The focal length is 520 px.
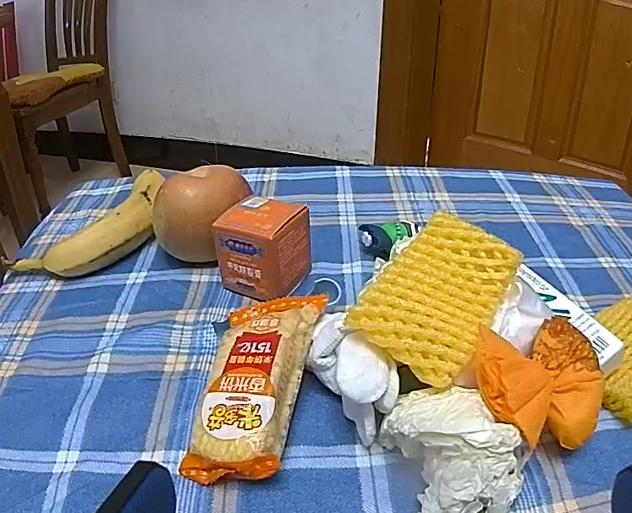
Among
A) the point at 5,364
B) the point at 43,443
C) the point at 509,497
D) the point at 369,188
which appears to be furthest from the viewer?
the point at 369,188

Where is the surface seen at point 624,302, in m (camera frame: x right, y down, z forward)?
(0.188, 0.025, 0.278)

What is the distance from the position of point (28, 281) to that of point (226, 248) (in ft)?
0.549

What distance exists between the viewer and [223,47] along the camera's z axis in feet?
5.145

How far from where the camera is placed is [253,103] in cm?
162.9

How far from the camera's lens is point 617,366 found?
234 millimetres

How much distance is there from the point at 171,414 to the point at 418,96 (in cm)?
138.9

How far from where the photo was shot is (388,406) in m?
0.208

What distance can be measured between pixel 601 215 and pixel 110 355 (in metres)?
0.413

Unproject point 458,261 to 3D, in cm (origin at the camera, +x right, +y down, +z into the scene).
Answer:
(6.7, 0.2, 23.9)

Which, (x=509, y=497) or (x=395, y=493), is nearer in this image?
(x=509, y=497)

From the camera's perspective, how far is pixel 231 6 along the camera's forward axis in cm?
148.2

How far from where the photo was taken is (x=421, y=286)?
229 mm

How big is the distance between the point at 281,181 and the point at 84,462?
310 mm

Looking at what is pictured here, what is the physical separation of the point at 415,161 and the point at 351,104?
28.8 cm

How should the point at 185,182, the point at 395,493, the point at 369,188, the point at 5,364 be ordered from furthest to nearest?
the point at 369,188, the point at 185,182, the point at 5,364, the point at 395,493

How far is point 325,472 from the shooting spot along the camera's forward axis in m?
0.215

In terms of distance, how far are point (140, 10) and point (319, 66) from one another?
28.37 inches

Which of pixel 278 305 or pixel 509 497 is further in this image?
pixel 278 305

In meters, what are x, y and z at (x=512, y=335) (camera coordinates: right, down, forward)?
(0.091, 0.036, 0.228)

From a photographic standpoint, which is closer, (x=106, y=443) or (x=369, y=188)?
(x=106, y=443)

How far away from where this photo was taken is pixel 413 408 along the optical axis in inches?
7.87

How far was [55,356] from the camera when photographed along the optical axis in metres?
0.282
